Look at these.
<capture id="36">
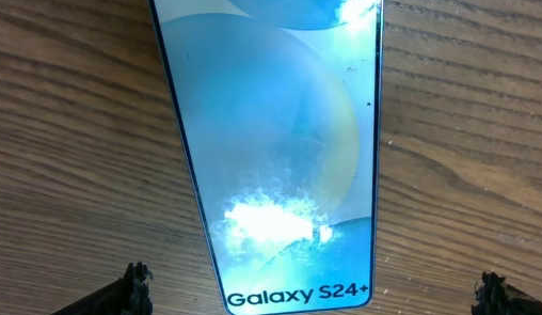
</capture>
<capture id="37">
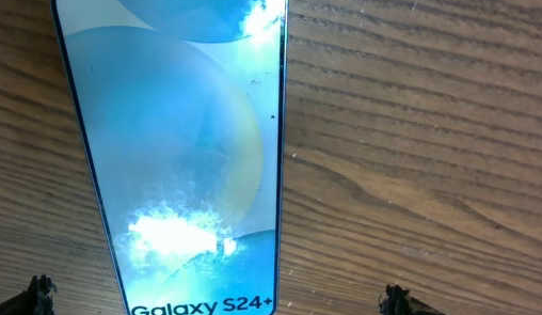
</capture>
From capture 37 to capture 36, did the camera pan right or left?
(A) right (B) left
B
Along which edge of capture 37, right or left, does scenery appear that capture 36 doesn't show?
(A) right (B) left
A
